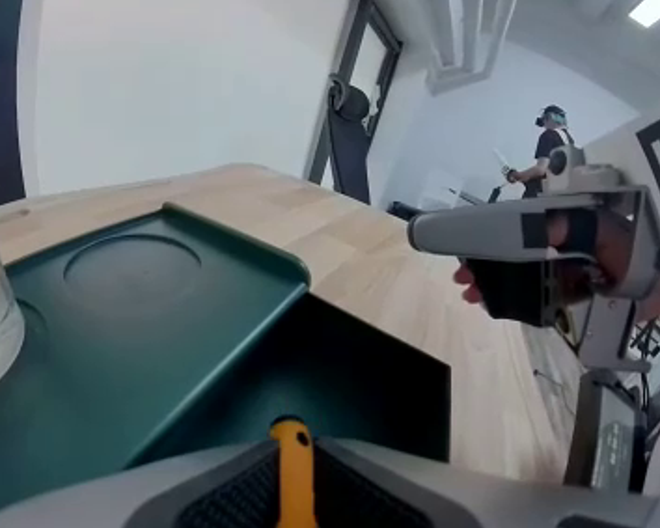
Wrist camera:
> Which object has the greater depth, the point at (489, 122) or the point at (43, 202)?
the point at (489, 122)
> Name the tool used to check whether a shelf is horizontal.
A spirit level
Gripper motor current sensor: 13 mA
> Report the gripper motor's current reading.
13 mA
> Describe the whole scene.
A dark green tray and a dark open box sit on a light wooden table, with an orange object near the gripper at the bottom edge. On the right, a hand is by a grey mechanical device. A person wearing a headset stands in the background of a white-walled room.
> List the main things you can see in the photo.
Green tray, dark open box, orange object, gripper, table, person, clear container
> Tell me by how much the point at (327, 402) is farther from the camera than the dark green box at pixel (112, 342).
approx. 85 mm
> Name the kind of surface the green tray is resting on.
A light wooden tabletop
